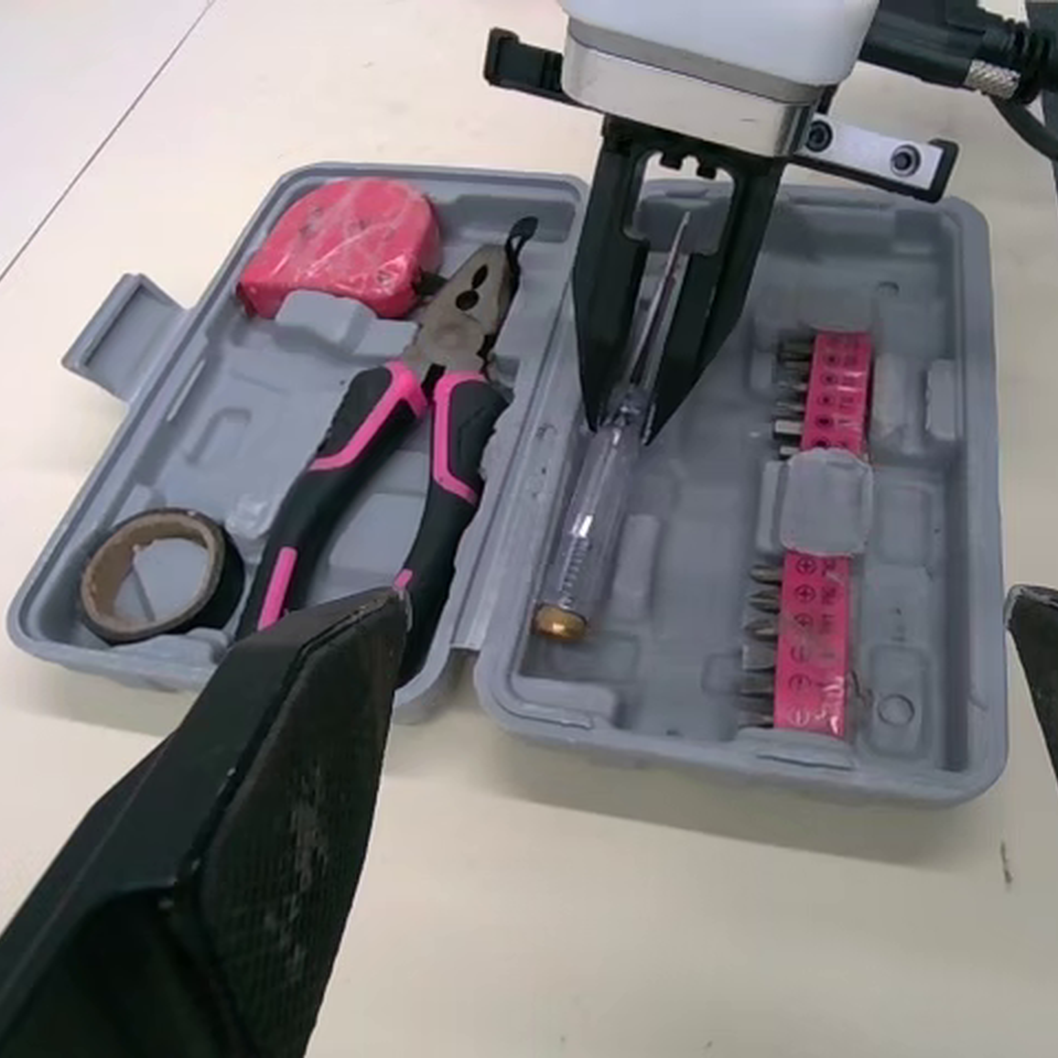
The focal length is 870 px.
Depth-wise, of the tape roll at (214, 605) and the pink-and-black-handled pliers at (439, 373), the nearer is the tape roll.
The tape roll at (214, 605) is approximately 1.6 inches in width.
